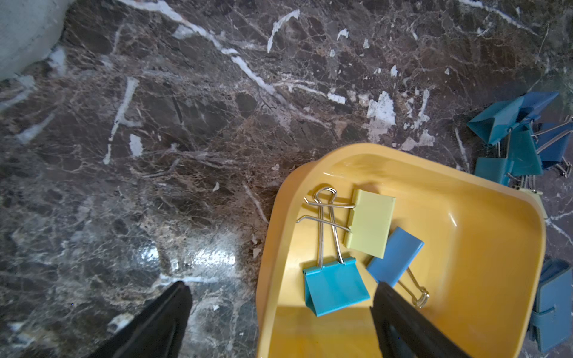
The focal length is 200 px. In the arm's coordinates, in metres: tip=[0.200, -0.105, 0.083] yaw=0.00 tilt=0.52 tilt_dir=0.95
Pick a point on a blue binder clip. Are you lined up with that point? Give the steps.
Blue binder clip: at (335, 288)
Where the gripper would land: (278, 284)
Error right in the picture ≈ 0.065 m
Error up in the picture ≈ -0.040 m
Picture right, in the arm's axes = (cos(yaw), sin(yaw)) = (cos(0.00), sin(0.00)) = (1.000, 0.000)
Picture up, in the arm's axes = (-sin(yaw), cos(yaw)) = (0.000, 1.000)
Move = error right · picture right + error up · picture up = 0.065 · (1.000, 0.000) + (-0.040) · (0.000, 1.000) = (0.065, -0.040) m
New position = tip + move = (0.200, -0.105) + (0.065, -0.040) = (0.265, -0.145) m
Distance to move = √(0.065² + (-0.040)²) = 0.076 m
Lined up (within 0.02 m)? 0.076 ≥ 0.02, so no
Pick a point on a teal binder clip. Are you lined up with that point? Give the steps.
Teal binder clip: at (494, 122)
Where the gripper would land: (278, 284)
Error right in the picture ≈ 0.247 m
Error up in the picture ≈ 0.098 m
Picture right, in the arm's axes = (cos(yaw), sin(yaw)) = (cos(0.00), sin(0.00)) = (1.000, 0.000)
Picture up, in the arm's axes = (-sin(yaw), cos(yaw)) = (0.000, 1.000)
Move = error right · picture right + error up · picture up = 0.247 · (1.000, 0.000) + 0.098 · (0.000, 1.000) = (0.247, 0.098) m
New position = tip + move = (0.200, -0.105) + (0.247, 0.098) = (0.447, -0.007) m
Distance to move = √(0.247² + 0.098²) = 0.266 m
Lined up (within 0.02 m)? 0.266 ≥ 0.02, so no
